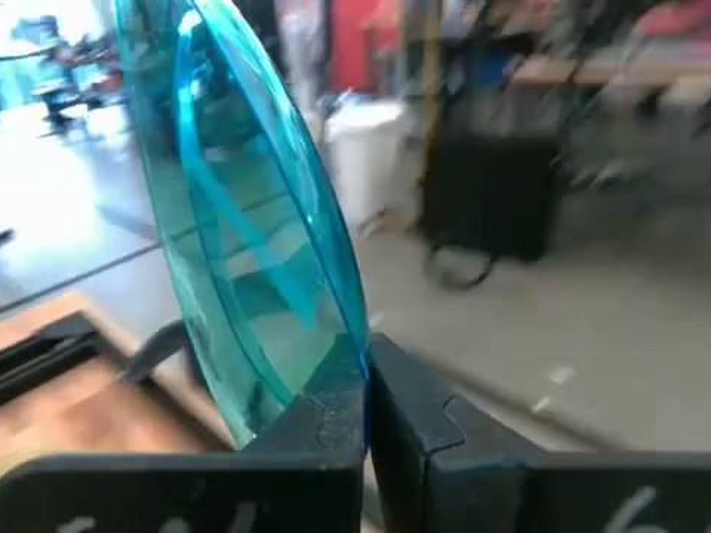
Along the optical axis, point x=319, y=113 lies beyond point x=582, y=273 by 7.9 ft.
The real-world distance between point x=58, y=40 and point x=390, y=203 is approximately 13.2 ft.
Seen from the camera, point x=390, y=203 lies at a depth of 9.7 ft.
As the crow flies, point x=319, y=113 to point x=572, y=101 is 9.1 ft.
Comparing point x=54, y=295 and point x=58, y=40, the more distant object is point x=58, y=40.
